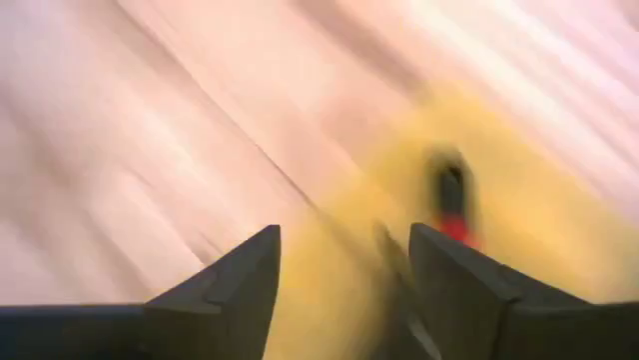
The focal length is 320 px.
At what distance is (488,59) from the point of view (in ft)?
0.862

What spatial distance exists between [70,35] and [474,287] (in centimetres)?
34.0

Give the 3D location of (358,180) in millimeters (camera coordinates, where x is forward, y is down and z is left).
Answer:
(248, -2, -32)

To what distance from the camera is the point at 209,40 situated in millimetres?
265

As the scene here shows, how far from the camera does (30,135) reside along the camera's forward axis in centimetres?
25.4

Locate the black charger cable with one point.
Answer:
(450, 185)

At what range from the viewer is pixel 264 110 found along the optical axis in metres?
0.257

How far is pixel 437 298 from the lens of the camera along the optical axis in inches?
3.41

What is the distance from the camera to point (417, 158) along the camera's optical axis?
25.1 centimetres

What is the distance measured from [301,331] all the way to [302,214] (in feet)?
0.276

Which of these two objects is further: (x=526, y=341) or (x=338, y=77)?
(x=338, y=77)

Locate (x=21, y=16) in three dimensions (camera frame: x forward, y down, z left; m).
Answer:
(0.268, -0.138, 0.245)

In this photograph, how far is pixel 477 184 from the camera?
248 millimetres

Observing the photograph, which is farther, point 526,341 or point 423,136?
point 423,136

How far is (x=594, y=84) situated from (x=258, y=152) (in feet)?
0.904

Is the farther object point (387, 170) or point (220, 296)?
point (387, 170)

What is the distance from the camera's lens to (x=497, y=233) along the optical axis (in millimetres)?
242

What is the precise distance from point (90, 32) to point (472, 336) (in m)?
0.335
